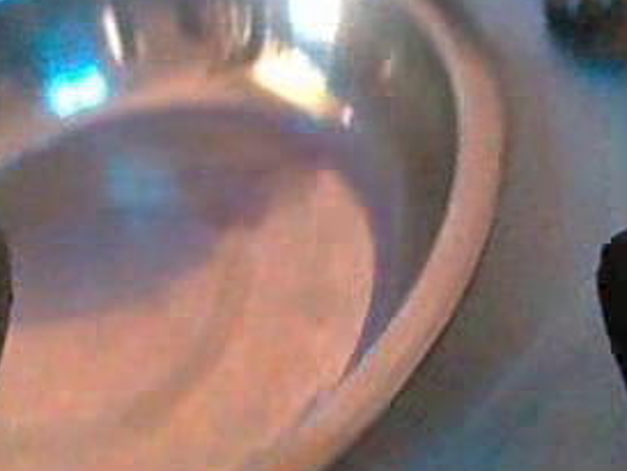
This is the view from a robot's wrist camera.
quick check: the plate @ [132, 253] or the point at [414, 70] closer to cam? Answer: Looks like the point at [414, 70].
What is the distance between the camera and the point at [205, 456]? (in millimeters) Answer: Estimated at 129 millimeters.
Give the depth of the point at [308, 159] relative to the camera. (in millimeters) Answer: It's about 161 millimeters away.
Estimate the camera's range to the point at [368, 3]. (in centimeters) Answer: Estimated at 14.9 centimeters.
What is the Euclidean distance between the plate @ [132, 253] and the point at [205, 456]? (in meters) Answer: About 0.047 meters, straight-line.
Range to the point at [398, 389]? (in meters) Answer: I'd say 0.094 meters.
